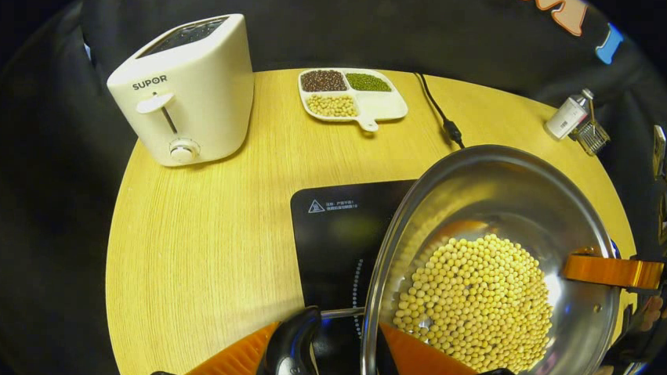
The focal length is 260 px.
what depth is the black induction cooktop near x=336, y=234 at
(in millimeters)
192 millimeters
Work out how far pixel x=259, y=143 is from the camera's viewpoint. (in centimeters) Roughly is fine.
29 centimeters
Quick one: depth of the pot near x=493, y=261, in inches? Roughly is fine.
7 inches
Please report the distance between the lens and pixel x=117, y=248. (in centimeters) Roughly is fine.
19 centimeters
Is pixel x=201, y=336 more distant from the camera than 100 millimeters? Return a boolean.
True
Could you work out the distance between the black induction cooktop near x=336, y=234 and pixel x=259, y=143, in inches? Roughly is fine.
7 inches
